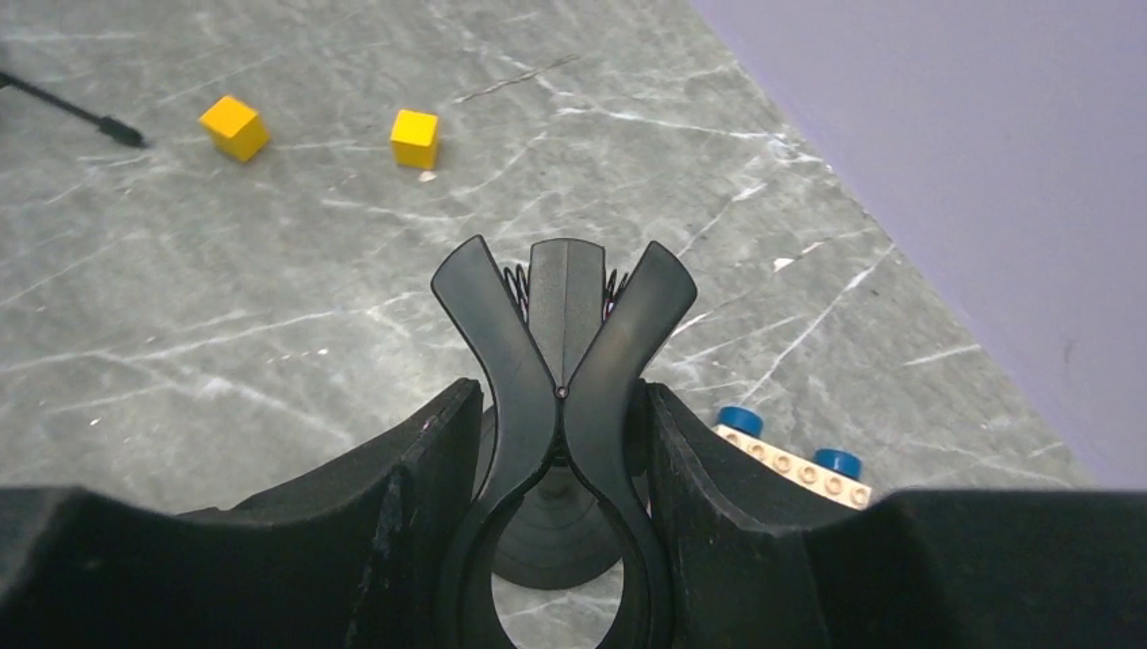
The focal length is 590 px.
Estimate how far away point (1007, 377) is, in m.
0.410
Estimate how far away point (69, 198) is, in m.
0.354
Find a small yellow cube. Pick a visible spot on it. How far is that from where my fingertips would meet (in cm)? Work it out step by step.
Where the fingertips would meet: pixel (561, 395), depth ≈ 14.9 cm
Small yellow cube: pixel (233, 122), depth ≈ 36.1 cm
Forward = object depth - fingertip depth = 36.1 - 14.9 = 21.2 cm
Right of the fingertips ≈ -21.2 cm
Down from the fingertips ≈ -14.2 cm
Distance = √(forward² + right² + down²) = √(21.2² + (-21.2)² + (-14.2)²) = 33.2 cm
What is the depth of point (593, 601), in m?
0.319
